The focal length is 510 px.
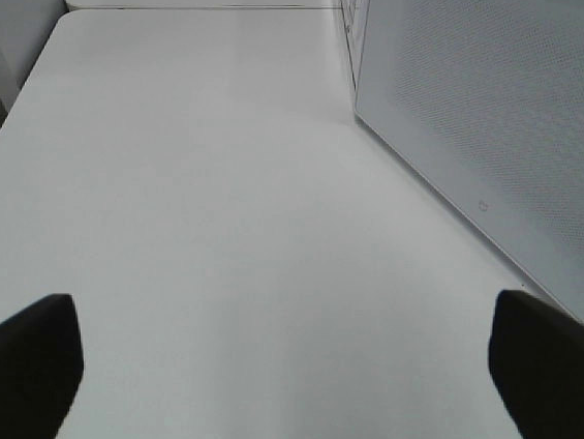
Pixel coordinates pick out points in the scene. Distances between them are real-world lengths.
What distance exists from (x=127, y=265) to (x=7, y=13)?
14.39 inches

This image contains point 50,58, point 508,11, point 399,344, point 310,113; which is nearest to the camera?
point 508,11

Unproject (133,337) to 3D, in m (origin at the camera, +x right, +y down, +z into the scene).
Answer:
(-0.116, 0.086, 0.378)

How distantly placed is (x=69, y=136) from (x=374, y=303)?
35.1cm

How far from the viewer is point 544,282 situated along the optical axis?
39.2 centimetres

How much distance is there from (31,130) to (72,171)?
8.4 cm

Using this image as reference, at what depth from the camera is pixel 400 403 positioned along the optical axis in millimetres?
348

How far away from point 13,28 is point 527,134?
0.57 meters

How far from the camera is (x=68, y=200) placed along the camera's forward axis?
1.527ft

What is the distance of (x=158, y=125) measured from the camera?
1.743 ft

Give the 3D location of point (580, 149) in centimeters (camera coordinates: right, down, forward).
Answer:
(17.4, -4.2, 31.2)

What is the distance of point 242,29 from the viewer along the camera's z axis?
0.65m

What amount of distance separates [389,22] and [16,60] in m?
0.44

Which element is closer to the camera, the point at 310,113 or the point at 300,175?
the point at 300,175

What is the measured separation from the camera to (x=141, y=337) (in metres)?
0.38

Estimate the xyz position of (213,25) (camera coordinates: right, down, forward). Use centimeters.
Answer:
(-10.2, -25.2, 65.5)

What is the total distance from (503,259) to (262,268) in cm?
19.8

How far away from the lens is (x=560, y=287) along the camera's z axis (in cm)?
37.8

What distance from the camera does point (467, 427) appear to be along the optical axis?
339 millimetres

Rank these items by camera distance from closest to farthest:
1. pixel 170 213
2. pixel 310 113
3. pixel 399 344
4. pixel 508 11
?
pixel 508 11 < pixel 399 344 < pixel 170 213 < pixel 310 113

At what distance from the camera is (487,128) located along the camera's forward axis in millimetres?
375

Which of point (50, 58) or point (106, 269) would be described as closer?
point (106, 269)

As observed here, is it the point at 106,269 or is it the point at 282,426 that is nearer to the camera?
the point at 282,426
